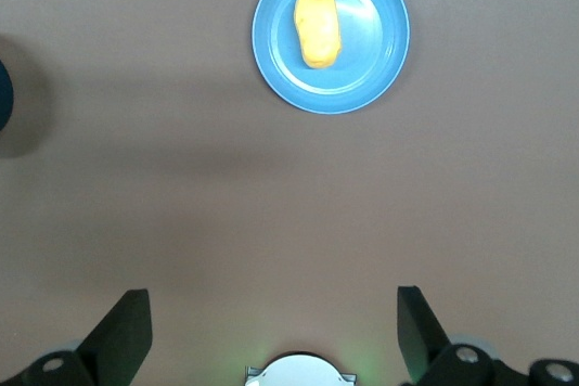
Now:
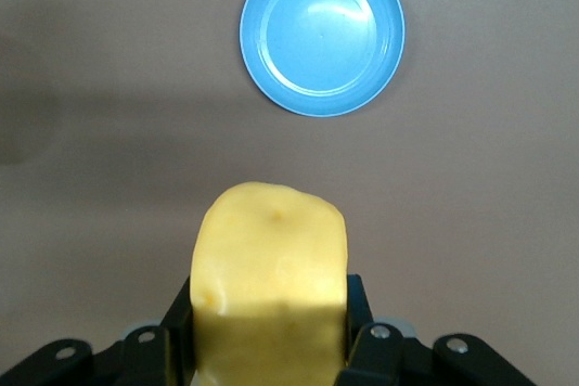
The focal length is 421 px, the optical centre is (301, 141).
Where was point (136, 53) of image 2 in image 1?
[151, 51]
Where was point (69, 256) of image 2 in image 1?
[87, 243]
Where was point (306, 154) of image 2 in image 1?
[313, 149]
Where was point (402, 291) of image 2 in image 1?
[402, 278]
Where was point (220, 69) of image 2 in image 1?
[232, 67]
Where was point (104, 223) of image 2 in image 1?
[120, 213]
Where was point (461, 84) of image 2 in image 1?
[462, 83]
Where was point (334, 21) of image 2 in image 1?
[342, 22]
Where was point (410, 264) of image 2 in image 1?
[410, 253]
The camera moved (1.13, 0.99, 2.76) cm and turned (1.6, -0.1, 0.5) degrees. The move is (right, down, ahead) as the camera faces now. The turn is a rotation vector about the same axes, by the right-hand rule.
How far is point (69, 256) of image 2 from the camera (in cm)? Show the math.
Same point in image 1: (87, 243)
Lens distortion: small
With the camera's turn undone = (87, 243) rotated by (-1.6, 0.1, -0.5) degrees = (87, 257)
Disparity in x = 87 - 69 = 18 px
Pixels from centre = 87 - 301 = -214 px
Depth = (focal length * move right - pixels from centre * move ahead) / disparity = (421 * 1.13 - (-214) * 2.76) / 18 = (475.73 - (-590.64)) / 18 = 1066.37 / 18 = 59.2 cm
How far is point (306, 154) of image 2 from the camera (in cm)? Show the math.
Same point in image 1: (313, 149)
Lens distortion: small
With the camera's turn undone = (313, 149) rotated by (-1.6, 0.1, -0.5) degrees = (314, 161)
Disparity in x = 314 - 306 = 8 px, too small to triangulate
Depth by eye ≈ 55.6 cm
